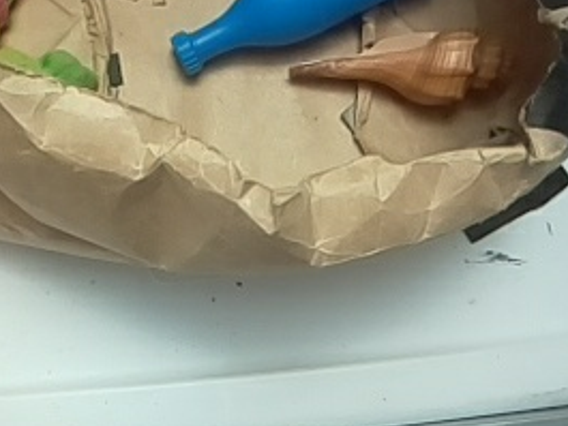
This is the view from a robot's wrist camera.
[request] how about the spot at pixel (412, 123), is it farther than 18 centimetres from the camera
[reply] Yes.
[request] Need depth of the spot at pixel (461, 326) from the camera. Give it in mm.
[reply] 296 millimetres.
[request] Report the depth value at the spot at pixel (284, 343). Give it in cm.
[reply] 28.3 centimetres.
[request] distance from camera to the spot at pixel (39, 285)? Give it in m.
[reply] 0.269 metres.
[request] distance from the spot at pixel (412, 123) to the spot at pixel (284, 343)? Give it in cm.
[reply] 10.2 centimetres.
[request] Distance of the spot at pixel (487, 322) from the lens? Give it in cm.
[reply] 29.8 centimetres.
